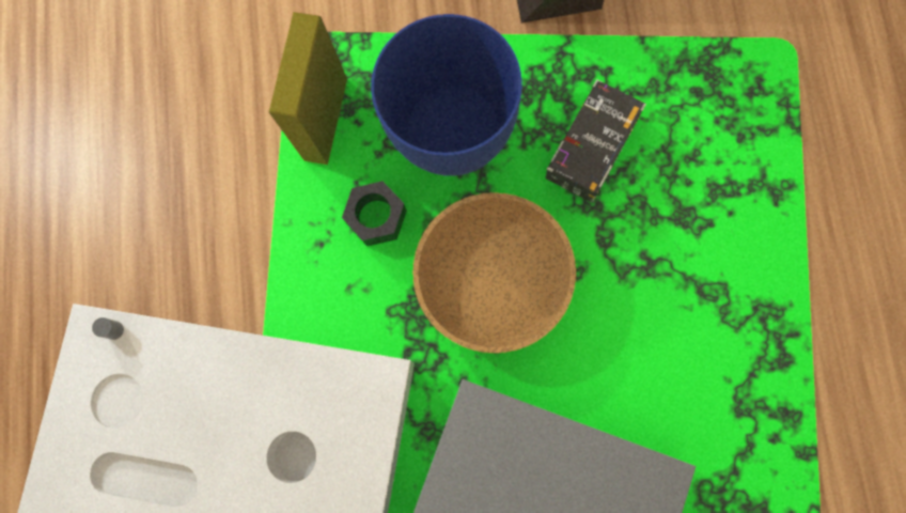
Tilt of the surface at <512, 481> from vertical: 90 deg
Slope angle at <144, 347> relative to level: 0 deg
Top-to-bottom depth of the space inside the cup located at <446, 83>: 2.6 in
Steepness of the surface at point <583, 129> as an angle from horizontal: 0 deg
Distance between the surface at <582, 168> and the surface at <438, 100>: 3.8 in
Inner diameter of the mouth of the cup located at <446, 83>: 3.0 in
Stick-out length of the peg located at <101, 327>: 0.6 in
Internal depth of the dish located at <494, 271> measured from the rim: 0.8 in
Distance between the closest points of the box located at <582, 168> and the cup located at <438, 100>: 1.1 in
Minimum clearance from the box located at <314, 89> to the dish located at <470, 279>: 3.1 in
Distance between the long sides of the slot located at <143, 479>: 0.9 in
